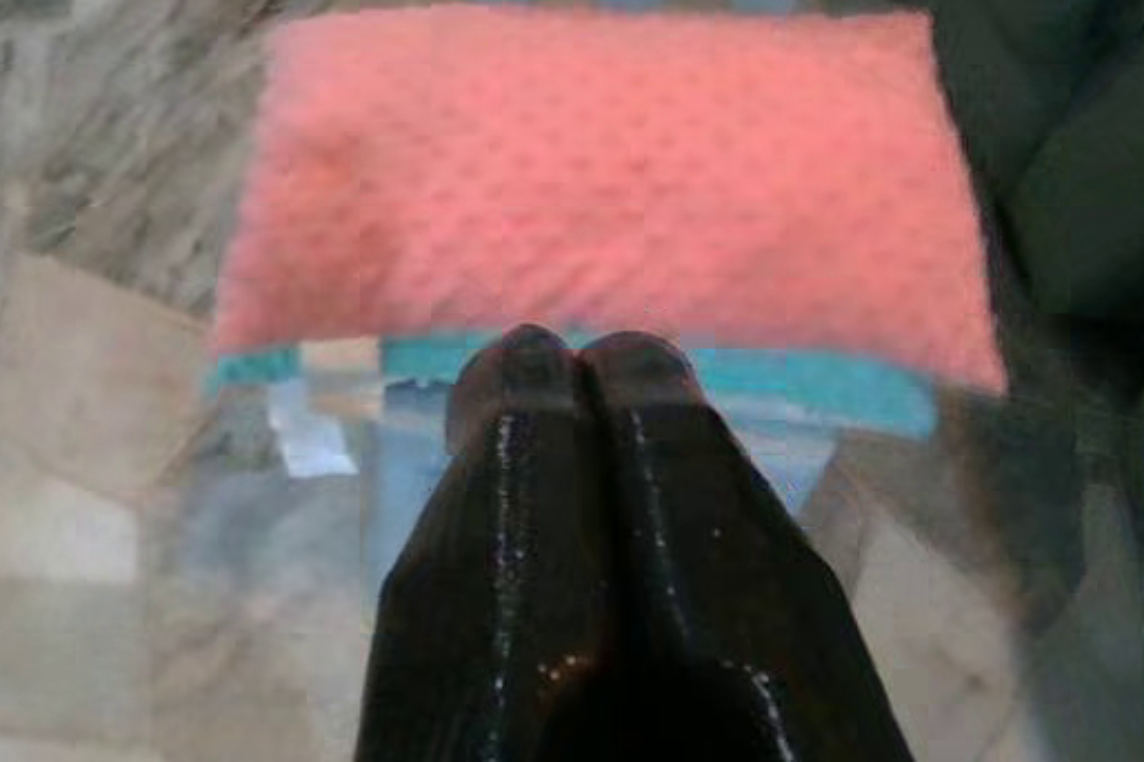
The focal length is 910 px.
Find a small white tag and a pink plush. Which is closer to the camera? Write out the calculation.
Small white tag: at (312, 440), depth ≈ 57.4 cm
Pink plush: at (727, 181), depth ≈ 48.3 cm
Comparison: 48.3 < 57.4
Answer: pink plush
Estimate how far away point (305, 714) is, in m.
0.741
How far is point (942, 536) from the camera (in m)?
0.835
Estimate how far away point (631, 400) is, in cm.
7.8
